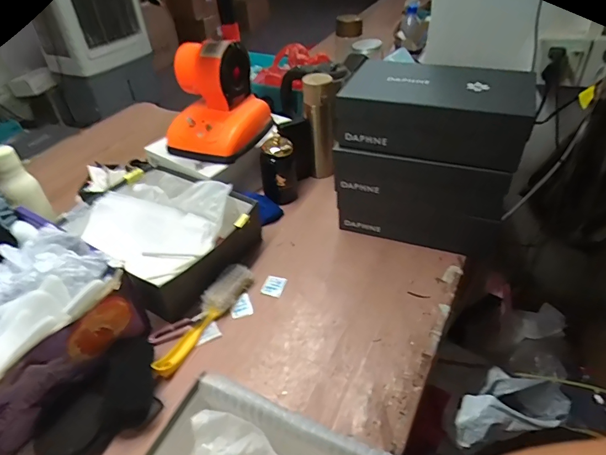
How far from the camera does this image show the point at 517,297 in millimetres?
1022

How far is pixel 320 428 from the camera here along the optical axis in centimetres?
45.8

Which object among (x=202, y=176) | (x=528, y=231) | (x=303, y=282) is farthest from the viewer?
(x=528, y=231)

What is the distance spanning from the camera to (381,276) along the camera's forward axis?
0.738 metres

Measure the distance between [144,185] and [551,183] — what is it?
87.2 centimetres

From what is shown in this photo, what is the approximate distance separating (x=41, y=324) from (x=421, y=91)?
0.677m

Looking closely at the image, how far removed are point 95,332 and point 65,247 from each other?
0.444 ft

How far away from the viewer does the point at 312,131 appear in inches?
35.77

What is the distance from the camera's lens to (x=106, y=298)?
1.927ft

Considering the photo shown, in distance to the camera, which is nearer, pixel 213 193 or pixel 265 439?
pixel 265 439

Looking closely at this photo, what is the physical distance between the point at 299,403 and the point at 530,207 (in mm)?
700

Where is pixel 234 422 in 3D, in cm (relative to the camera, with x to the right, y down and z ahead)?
(-8.5, 24.2, 50.3)

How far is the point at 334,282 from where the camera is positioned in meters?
0.733

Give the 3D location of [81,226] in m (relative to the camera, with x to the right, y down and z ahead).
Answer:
(-0.433, -0.003, 0.793)

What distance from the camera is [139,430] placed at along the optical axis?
569 mm

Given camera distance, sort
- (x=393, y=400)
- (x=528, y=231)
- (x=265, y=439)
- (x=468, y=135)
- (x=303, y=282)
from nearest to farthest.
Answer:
(x=265, y=439), (x=393, y=400), (x=468, y=135), (x=303, y=282), (x=528, y=231)

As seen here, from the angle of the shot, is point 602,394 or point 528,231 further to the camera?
point 528,231

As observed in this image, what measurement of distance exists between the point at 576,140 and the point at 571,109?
6.9 centimetres

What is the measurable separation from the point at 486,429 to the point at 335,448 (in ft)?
1.082

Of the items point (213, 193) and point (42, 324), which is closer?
point (42, 324)

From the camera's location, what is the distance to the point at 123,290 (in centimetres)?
60.7

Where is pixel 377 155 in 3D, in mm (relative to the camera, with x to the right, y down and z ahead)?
(129, -125, 702)

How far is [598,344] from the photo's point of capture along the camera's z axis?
0.961 meters
